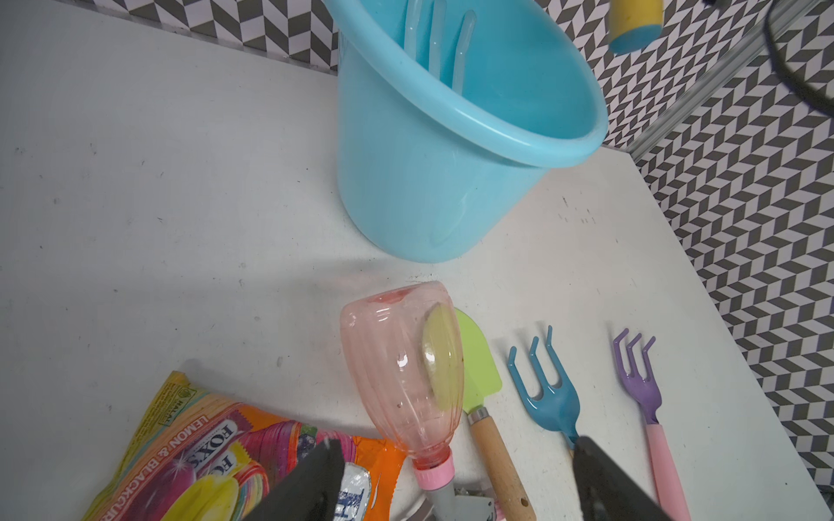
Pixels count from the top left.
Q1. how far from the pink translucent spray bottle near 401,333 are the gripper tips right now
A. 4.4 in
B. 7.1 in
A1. A.

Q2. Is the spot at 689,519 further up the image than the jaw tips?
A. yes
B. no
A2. B.

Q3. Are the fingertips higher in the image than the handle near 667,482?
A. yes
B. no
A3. A.

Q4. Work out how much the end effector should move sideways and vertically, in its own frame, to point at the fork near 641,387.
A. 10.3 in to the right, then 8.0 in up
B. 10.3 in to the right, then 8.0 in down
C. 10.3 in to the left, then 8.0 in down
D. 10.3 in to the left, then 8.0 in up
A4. B.

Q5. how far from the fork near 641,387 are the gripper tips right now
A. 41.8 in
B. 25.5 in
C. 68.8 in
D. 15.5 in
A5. D.

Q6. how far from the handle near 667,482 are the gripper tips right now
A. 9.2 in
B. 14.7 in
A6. B.

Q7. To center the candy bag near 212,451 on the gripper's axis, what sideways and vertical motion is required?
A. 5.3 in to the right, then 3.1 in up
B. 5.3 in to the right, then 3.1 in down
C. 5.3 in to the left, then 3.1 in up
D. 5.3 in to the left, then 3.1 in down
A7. D.

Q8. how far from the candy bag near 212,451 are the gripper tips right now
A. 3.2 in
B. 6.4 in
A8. B.

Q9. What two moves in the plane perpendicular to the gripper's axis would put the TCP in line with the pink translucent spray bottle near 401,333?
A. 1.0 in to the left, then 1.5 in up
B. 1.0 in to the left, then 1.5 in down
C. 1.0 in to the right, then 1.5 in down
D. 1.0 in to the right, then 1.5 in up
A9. B.

